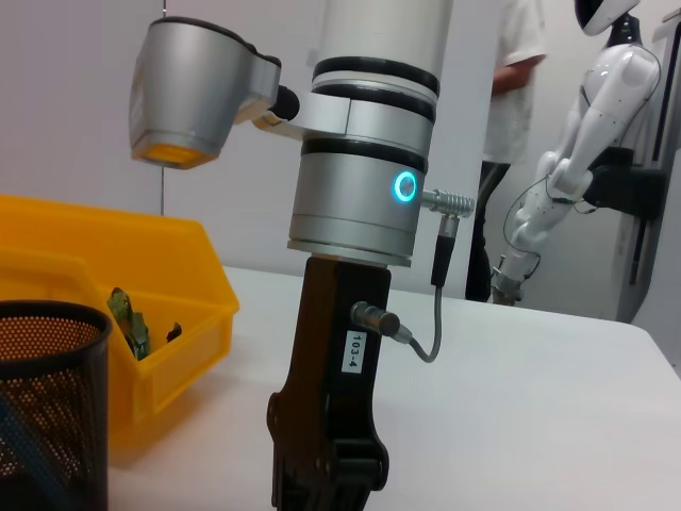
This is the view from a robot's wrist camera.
[request] What distance separates point (575, 282) from the camera, in inches?
[reply] 99.4 inches
[request] Find the distance between point (214, 170) and the camera. (in inches)
[reply] 33.0 inches
[request] What's the front-to-back distance from point (462, 254) to point (581, 203), relative to the camera, in inches?
[reply] 65.2 inches
[request] Which of the two, point (66, 209) or point (571, 155), is further from the camera?
[reply] point (571, 155)
[request] distance camera point (203, 333)
(in inches)
[reply] 17.4 inches
